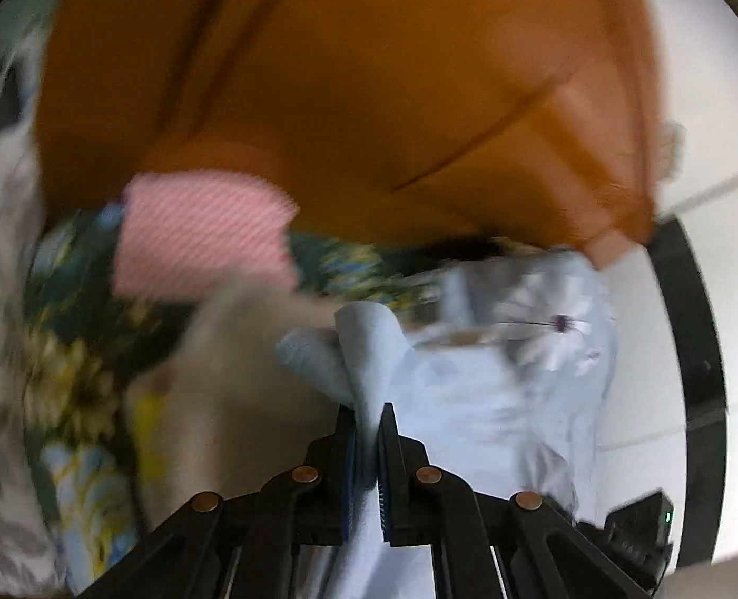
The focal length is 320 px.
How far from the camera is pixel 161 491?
108mm

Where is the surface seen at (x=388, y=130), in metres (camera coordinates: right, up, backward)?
(0.021, 0.176, -0.304)

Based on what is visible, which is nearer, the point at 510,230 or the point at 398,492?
the point at 398,492

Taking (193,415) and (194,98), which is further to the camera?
(194,98)

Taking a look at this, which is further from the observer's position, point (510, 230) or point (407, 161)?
point (510, 230)

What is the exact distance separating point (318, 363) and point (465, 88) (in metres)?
0.294

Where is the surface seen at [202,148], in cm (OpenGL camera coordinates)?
(-15.6, 14.7, -25.5)

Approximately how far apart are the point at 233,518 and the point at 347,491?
2.9 centimetres

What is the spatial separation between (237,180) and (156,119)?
121mm

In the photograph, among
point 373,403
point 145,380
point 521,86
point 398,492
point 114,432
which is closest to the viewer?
point 398,492

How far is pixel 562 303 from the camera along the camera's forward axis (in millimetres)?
497

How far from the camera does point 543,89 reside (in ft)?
0.848

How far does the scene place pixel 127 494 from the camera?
180 mm

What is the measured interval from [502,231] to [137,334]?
60.6cm

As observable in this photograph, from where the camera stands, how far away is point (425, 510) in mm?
64

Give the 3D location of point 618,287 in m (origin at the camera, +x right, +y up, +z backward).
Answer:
(1.197, 0.081, -1.216)

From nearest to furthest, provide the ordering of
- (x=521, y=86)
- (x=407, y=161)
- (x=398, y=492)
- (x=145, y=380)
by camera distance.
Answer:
(x=398, y=492), (x=145, y=380), (x=521, y=86), (x=407, y=161)

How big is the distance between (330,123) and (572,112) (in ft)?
0.962

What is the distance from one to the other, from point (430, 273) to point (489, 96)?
0.334 metres

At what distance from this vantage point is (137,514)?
17.7 cm

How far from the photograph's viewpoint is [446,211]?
0.487 meters

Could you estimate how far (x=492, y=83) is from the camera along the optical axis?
253 mm

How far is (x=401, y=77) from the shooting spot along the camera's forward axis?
0.240 meters
